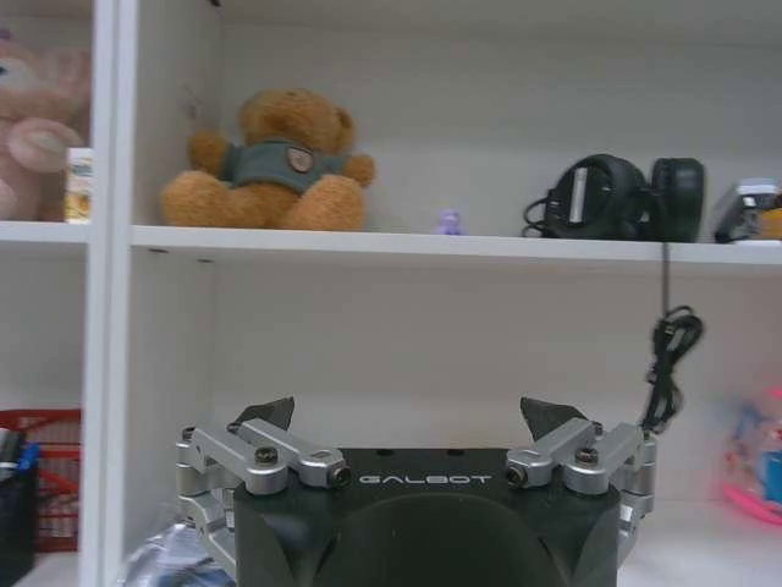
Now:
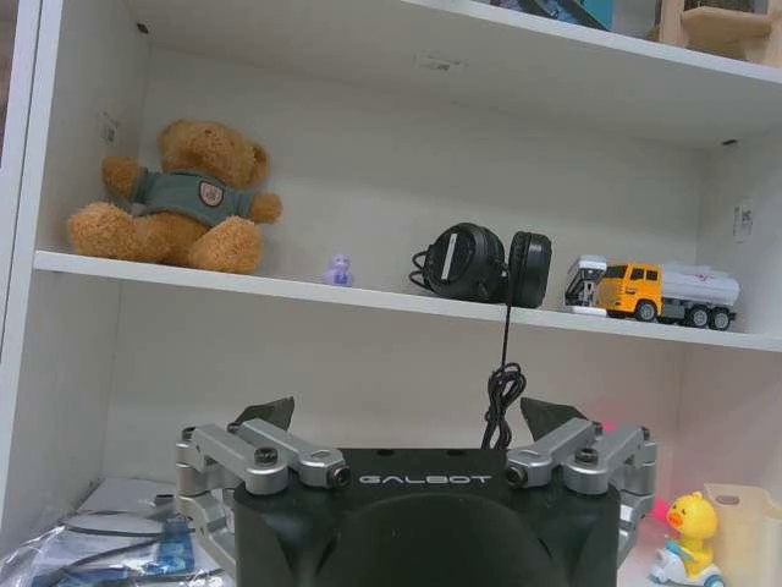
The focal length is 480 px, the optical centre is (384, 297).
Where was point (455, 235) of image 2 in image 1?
[584, 170]
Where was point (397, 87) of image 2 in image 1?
[486, 26]
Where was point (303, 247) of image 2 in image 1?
[398, 216]
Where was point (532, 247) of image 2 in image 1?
[680, 173]
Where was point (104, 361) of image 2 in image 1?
[204, 353]
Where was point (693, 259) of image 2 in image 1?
out of view
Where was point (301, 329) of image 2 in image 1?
[403, 305]
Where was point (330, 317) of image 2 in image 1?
[434, 290]
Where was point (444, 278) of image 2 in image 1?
[573, 220]
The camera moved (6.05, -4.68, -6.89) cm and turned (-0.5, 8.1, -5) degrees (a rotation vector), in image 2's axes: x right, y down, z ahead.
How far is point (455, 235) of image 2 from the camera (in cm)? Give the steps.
Same point in image 1: (584, 170)
Lens distortion: small
Without the rotation = (584, 170) rotated by (0.5, -8.1, 5) degrees = (519, 186)
Parallax in x = 519 - 455 = 64 px
Pixels from centre = 519 - 384 = 135 px
Depth = (focal length · move right - pixels from centre · move ahead) / parallax = (480 · 6.05 - 135 · (-6.89)) / 64 = (2904 - (-930.15)) / 64 = 3834.15 / 64 = 59.9 cm
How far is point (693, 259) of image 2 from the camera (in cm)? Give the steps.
Same point in image 1: out of view, so can't triangulate
Depth ≈ 86.0 cm
